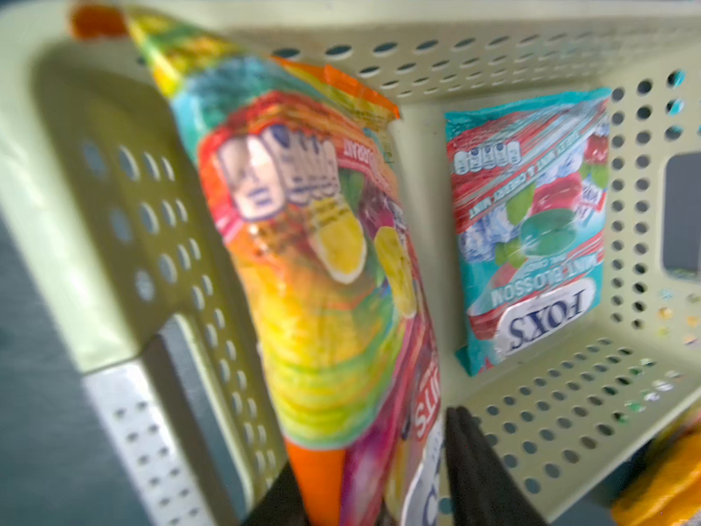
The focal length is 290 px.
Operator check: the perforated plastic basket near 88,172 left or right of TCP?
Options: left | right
left
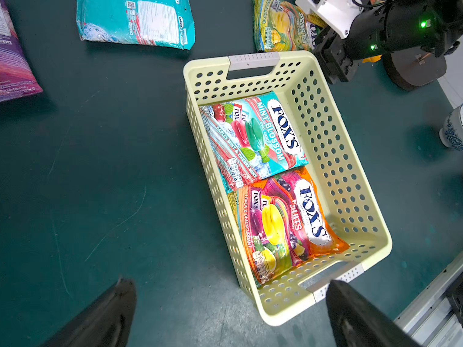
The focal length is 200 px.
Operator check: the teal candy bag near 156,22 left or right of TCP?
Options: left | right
left
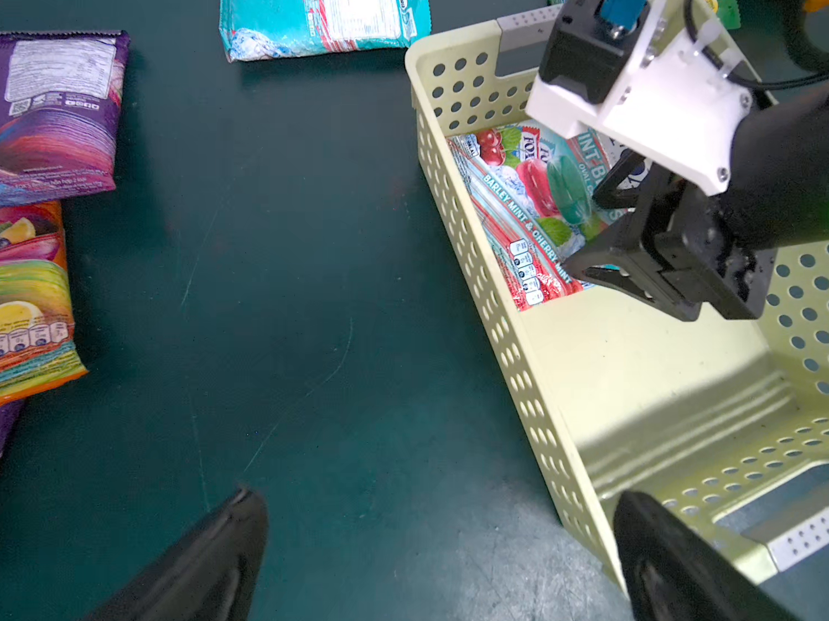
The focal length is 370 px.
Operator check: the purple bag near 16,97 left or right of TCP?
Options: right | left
left
